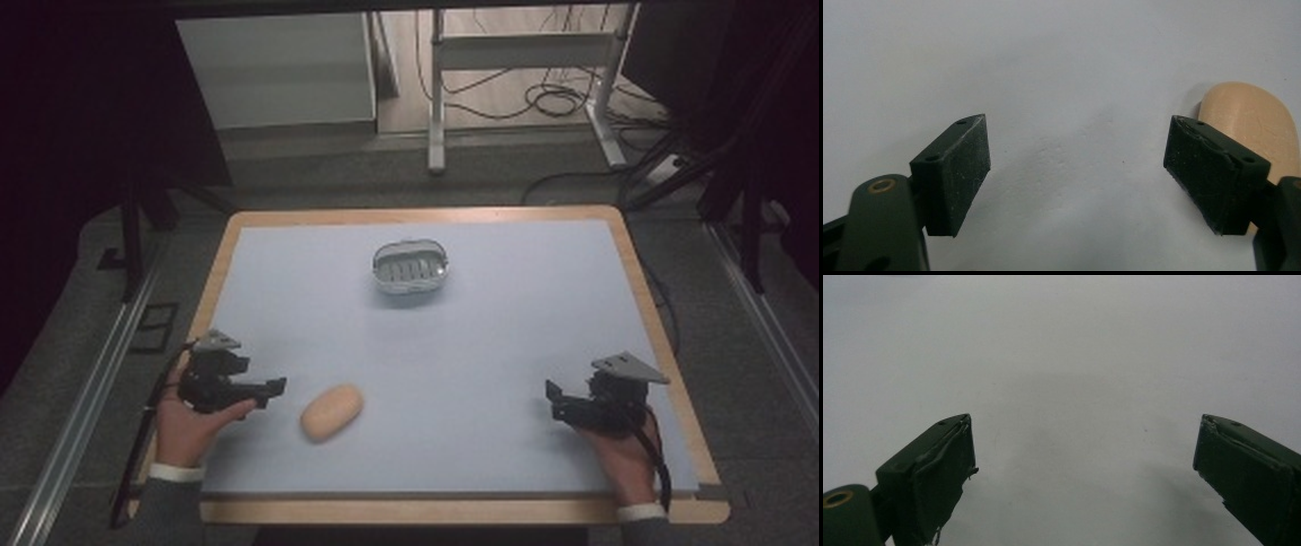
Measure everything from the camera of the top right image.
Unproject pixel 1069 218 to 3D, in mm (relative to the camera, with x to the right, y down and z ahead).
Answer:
(4, 42, 123)

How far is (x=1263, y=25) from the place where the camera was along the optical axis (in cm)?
20.7

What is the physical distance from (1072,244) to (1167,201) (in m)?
0.06

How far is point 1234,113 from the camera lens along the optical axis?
13.6 cm

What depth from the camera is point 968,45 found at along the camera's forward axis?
15.4 cm

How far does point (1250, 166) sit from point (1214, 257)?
3.42 inches

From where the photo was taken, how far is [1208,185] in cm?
7.9

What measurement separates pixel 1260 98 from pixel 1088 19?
0.12 meters

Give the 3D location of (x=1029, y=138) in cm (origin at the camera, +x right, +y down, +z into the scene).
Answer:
(-1.7, 0.2, 13.7)

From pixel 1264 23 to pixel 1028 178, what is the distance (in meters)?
0.24

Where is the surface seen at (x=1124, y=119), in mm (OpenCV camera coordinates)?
(39, -10, 151)

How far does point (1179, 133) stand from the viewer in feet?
0.31

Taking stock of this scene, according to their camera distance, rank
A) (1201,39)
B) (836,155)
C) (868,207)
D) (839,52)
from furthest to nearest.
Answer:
(1201,39) → (839,52) → (836,155) → (868,207)

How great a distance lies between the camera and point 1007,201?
12.2cm

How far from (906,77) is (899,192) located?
99 millimetres

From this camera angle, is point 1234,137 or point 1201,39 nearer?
point 1234,137

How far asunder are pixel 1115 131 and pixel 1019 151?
58 mm

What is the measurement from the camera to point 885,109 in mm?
130

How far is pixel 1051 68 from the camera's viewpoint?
0.16 metres

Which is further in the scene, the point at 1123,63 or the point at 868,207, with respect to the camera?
the point at 1123,63

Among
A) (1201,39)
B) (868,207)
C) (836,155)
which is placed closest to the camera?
(868,207)

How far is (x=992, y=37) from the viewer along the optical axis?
0.16 meters

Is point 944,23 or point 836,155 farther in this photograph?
point 944,23
